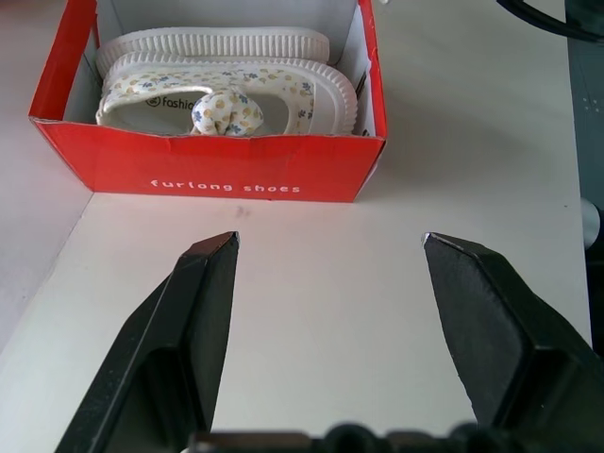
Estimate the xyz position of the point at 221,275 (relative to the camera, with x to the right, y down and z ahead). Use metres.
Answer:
(-0.017, 0.010, 0.080)

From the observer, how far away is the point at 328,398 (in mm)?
215

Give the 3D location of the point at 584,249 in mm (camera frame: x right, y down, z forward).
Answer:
(213, 17, 273)

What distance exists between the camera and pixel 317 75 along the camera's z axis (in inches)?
8.89

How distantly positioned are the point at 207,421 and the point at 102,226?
0.662ft

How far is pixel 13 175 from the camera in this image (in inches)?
8.97

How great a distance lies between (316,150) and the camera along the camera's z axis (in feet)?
0.646

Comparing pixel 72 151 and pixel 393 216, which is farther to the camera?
pixel 393 216

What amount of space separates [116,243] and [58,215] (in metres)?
0.038

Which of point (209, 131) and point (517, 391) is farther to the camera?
point (209, 131)

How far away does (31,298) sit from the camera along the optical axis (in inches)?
8.52

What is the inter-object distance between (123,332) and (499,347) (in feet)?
0.222

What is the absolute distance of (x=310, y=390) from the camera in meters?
0.216

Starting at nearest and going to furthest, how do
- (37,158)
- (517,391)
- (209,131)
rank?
1. (517,391)
2. (209,131)
3. (37,158)

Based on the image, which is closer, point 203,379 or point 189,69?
point 203,379

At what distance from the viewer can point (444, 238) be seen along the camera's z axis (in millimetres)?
90

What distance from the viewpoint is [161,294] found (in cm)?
6.9

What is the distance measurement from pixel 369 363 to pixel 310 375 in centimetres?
3.7

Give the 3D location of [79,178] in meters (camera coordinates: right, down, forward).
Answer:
(-0.134, -0.030, 0.221)

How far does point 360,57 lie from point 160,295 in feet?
0.735

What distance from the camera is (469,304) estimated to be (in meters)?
0.078

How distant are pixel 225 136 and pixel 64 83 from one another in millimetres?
93

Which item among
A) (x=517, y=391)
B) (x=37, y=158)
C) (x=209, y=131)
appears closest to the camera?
(x=517, y=391)
